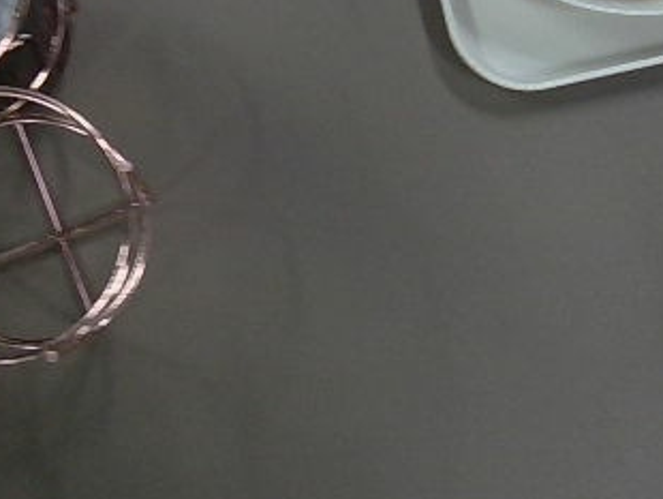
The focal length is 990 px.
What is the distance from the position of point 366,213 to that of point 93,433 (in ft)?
0.49

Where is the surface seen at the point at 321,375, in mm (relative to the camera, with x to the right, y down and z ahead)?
(-4, 54, 429)

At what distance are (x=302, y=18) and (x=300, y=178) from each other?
2.78 inches

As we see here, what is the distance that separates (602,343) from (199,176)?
0.614 ft

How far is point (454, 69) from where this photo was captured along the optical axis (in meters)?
0.44

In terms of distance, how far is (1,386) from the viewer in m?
0.41

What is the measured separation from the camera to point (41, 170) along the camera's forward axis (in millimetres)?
419

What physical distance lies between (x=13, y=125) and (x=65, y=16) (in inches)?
2.03

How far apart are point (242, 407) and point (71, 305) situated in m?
0.09

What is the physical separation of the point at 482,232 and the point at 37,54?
204 mm

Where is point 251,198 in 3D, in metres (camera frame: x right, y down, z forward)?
(-0.035, -0.022, 0.427)

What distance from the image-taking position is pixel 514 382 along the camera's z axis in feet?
1.44

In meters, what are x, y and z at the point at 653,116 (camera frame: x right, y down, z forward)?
(0.141, -0.059, 0.447)

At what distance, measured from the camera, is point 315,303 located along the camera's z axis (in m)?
0.43

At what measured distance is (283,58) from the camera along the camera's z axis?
43.0cm

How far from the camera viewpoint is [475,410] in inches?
17.14

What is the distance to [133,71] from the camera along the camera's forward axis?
423 mm

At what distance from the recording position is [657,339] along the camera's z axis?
445 millimetres
